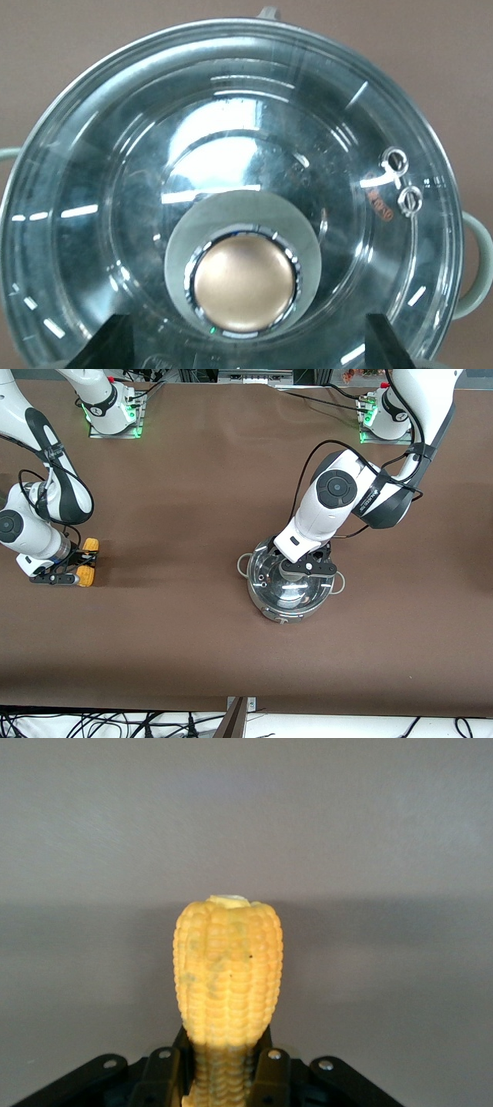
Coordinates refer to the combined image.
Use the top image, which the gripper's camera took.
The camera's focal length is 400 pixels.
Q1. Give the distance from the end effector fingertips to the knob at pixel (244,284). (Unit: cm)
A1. ~2.7 centimeters

